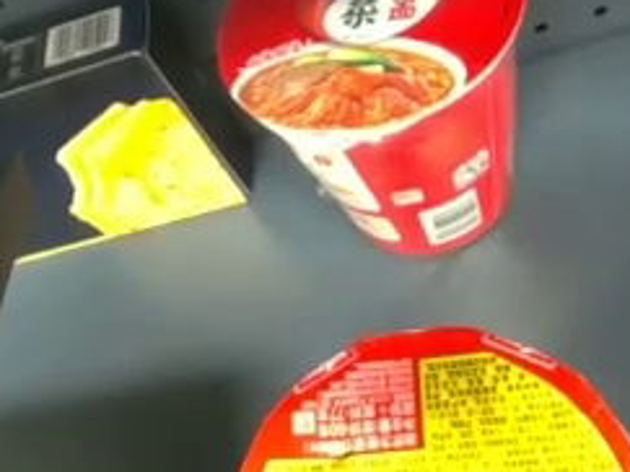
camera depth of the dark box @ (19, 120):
32.1 centimeters
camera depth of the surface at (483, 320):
31.9 centimeters
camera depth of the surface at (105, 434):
34.6 centimeters
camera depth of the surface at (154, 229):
39.3 centimeters
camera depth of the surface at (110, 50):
30.3 centimeters
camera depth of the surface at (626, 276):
31.2 centimeters
